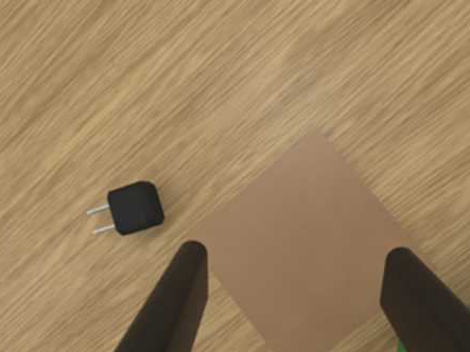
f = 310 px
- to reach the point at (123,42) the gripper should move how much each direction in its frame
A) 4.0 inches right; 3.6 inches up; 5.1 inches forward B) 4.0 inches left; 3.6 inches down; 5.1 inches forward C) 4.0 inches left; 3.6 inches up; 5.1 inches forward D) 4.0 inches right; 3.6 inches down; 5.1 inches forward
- C
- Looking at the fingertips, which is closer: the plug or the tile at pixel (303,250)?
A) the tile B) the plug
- A
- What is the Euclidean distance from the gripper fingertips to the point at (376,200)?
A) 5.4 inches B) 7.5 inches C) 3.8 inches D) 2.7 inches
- C
